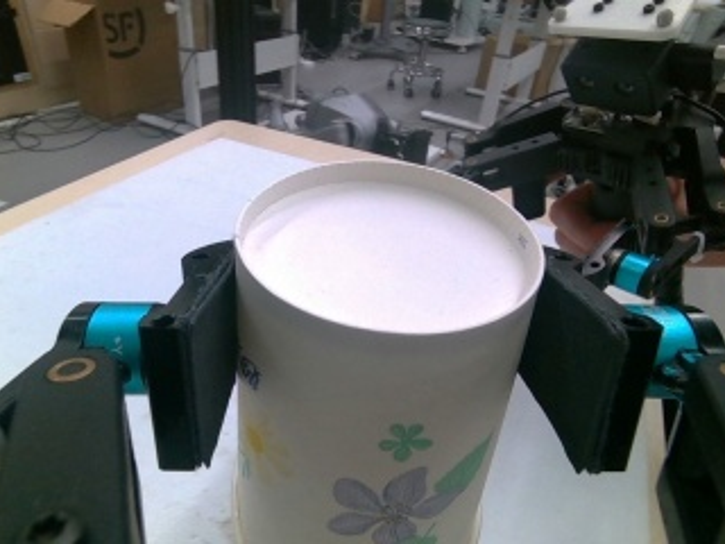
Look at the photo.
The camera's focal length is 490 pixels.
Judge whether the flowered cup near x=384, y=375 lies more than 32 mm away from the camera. Yes.
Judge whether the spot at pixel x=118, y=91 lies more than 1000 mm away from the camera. Yes.
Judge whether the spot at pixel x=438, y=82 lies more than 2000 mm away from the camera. Yes.
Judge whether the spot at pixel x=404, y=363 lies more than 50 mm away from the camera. Yes.
